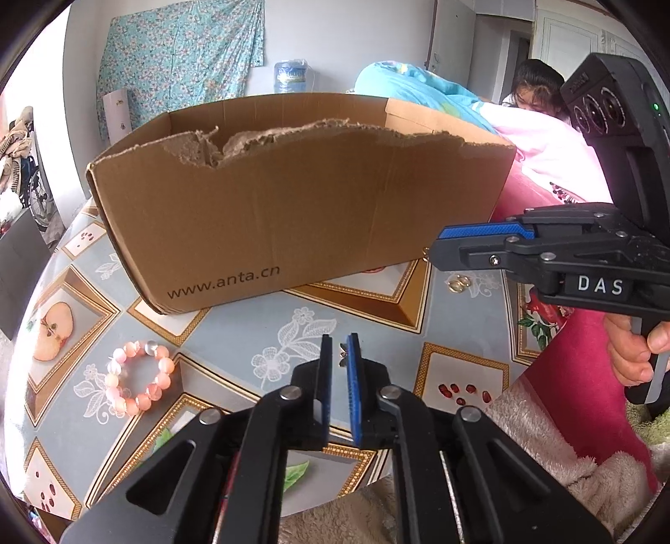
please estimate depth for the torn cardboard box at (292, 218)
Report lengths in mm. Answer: About 137 millimeters
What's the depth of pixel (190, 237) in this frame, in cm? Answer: About 11.9 centimeters
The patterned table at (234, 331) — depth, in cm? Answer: About 15.0 centimeters
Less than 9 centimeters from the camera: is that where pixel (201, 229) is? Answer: No
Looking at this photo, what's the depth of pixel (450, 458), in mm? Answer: About 60 millimeters
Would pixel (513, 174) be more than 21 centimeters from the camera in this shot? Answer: Yes
